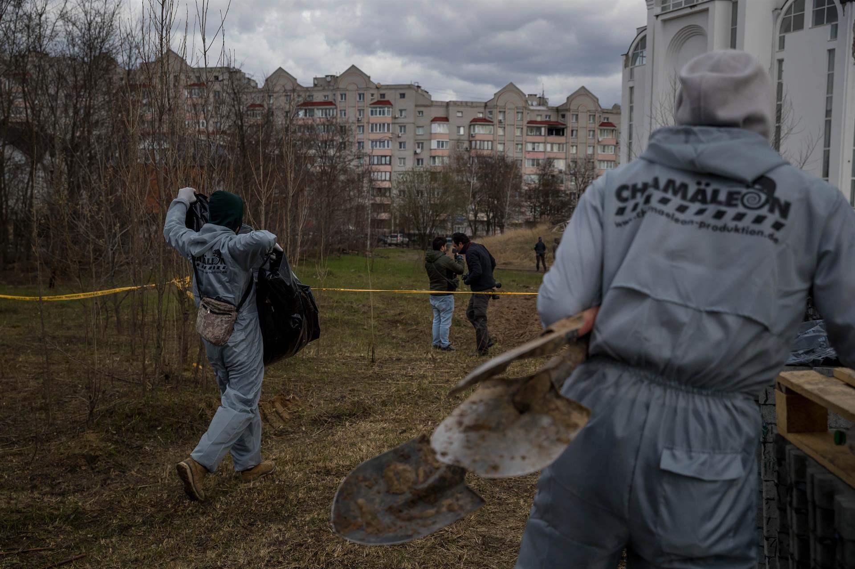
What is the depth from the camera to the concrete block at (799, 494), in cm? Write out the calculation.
Edges: (799, 483), (800, 508)
Real span across the line of sight ≈ 8.4 cm
Apparent span = √((800 - 799)² + (508 - 483)²) = 25 px
Focal length ≈ 710 px
Distance from the camera = focal length × real span / apparent span = 710 × 8.4 / 25 = 238.6 cm
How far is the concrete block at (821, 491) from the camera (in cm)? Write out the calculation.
Edges: (823, 470), (823, 508)
Real span across the line of sight ≈ 11.3 cm
Apparent span = 508 - 470 = 38 px
Distance from the camera = focal length × real span / apparent span = 710 × 11.3 / 38 = 211.1 cm
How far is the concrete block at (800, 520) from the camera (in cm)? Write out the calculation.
Edges: (798, 509), (798, 534)
Real span across the line of sight ≈ 8.2 cm
Apparent span = 534 - 509 = 25 px
Distance from the camera = focal length × real span / apparent span = 710 × 8.2 / 25 = 232.9 cm
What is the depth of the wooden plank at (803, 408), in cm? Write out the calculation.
Edges: (776, 409), (827, 409)
Real span across the line of sight ≈ 18.7 cm
Apparent span = 827 - 776 = 51 px
Distance from the camera = focal length × real span / apparent span = 710 × 18.7 / 51 = 260.3 cm
